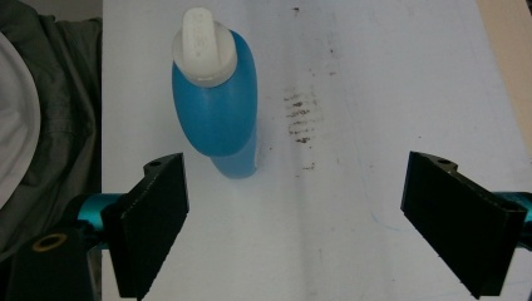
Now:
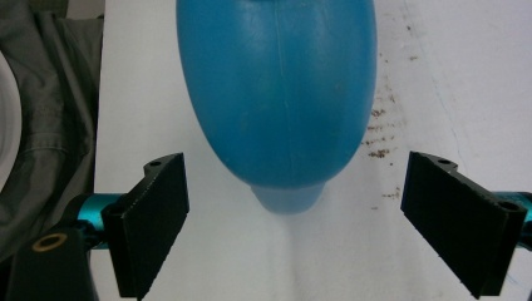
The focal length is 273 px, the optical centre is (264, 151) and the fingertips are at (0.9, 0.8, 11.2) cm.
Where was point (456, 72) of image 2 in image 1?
[360, 85]
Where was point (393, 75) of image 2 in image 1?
[317, 85]
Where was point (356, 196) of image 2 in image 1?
[286, 168]
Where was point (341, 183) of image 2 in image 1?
[276, 159]
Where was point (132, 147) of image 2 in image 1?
[130, 132]
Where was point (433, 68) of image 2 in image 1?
[345, 81]
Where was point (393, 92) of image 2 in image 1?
[316, 97]
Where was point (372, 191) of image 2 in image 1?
[296, 164]
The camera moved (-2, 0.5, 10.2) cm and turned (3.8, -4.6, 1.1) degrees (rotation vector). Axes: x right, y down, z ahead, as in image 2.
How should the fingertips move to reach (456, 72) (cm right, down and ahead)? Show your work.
Match in image 1: (360, 85)
Lens distortion: small
Without the rotation = (360, 85) rotated by (-3.8, 4.6, -1.1) degrees = (383, 100)
Disparity in x = 383 − 456 = -73 px
Pixels from centre = 383 − 264 = 119 px
Depth = (focal length × move right − pixels from centre × move ahead) ÷ disparity = (273 × (-2) − 119 × 10.2) ÷ (-73) = (-546 − 1213.8) ÷ (-73) = -1759.8 ÷ (-73) = 24.1 cm
Right of the camera ≈ 17.1 cm
Down from the camera ≈ -7.1 cm
Offset = (right, down, depth) − fingertips = (17.1, -7.1, 24.1) − (0.9, 0.8, 11.2) = (16.2, -7.9, 12.9) cm
Between the fingers? no
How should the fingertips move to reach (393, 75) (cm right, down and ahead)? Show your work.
Match in image 1: (317, 85)
Lens distortion: small
Without the rotation = (317, 85) rotated by (-3.8, 4.6, -1.1) degrees = (338, 102)
Disparity in x = 338 − 393 = -55 px
Pixels from centre = 338 − 264 = 74 px
Depth = (focal length × move right − pixels from centre × move ahead) ÷ disparity = (273 × (-2) − 74 × 10.2) ÷ (-55) = (-546 − 754.8) ÷ (-55) = -1300.8 ÷ (-55) = 23.7 cm
Right of the camera = (x − centre x) × depth ÷ focal length = (393 − 264) × 23.7 ÷ 273 = 11.2 cm
Down from the camera = (y − centre y) × depth ÷ focal length = (75 − 151) × 23.7 ÷ 273 = -6.6 cm
Offset = (right, down, depth) − fingertips = (11.2, -6.6, 23.7) − (0.9, 0.8, 11.2) = (10.3, -7.4, 12.5) cm
Between the fingers? no
